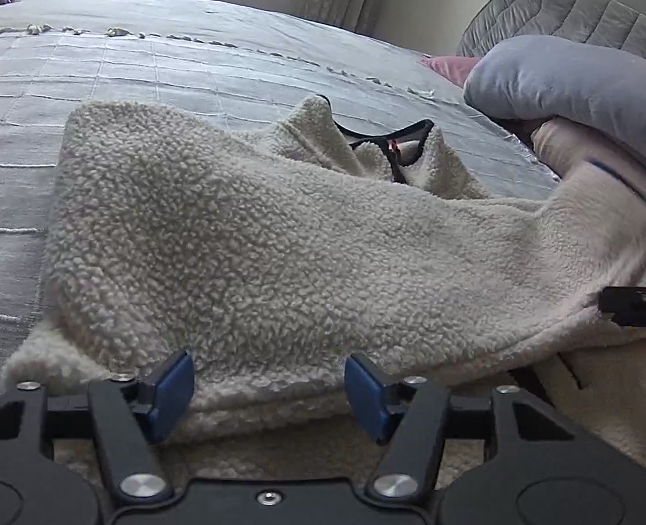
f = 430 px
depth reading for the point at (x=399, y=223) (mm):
270
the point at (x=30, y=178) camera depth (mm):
234
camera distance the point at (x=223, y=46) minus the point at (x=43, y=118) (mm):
357
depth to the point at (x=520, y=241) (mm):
320
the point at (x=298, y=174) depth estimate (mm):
269
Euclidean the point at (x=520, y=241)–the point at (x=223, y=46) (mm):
579
